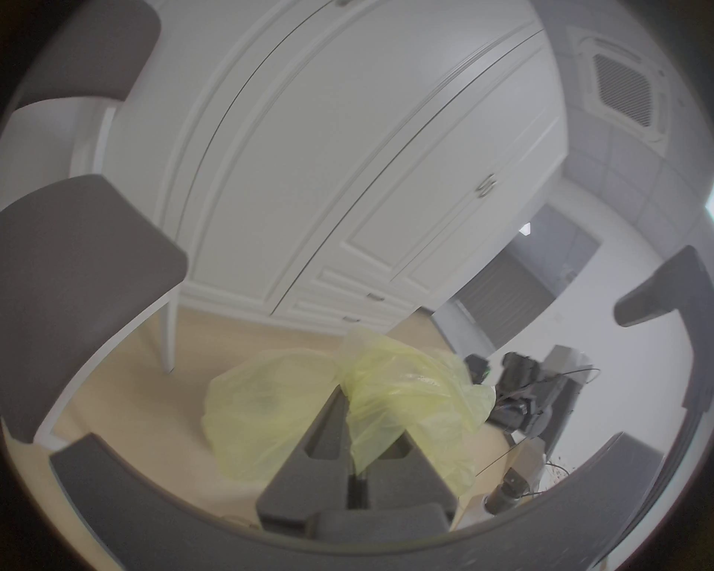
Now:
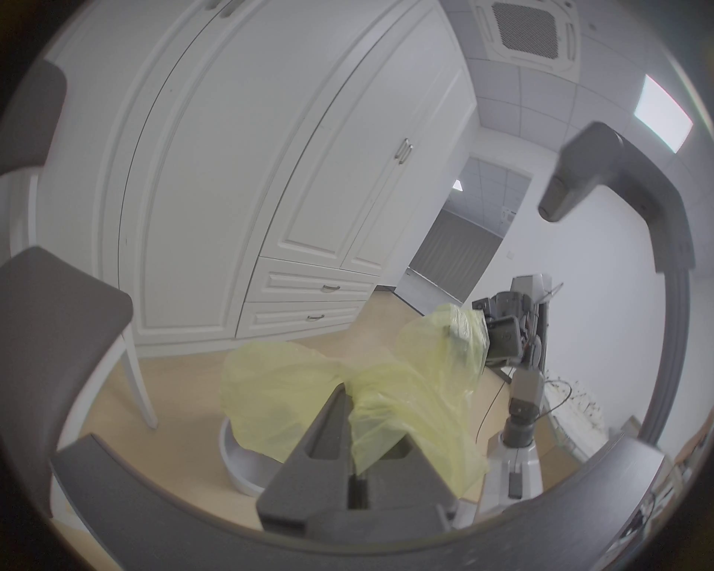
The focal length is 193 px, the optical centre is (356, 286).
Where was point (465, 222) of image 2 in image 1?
[522, 268]
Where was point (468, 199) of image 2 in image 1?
[531, 246]
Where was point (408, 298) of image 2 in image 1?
[442, 326]
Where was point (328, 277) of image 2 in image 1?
[376, 287]
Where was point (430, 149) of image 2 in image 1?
[512, 189]
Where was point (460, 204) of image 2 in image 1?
[523, 249]
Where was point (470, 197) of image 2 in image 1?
[534, 245]
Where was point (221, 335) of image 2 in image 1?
[259, 308]
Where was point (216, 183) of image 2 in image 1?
[299, 170]
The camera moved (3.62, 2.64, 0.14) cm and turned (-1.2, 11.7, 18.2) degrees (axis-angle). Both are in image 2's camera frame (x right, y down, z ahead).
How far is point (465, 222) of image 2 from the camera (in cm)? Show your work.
In image 1: (522, 268)
Lens distortion: too large to triangulate
Estimated depth ≈ 565.9 cm
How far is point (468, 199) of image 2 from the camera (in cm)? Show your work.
In image 1: (531, 246)
Lens distortion: too large to triangulate
Estimated depth ≈ 442.5 cm
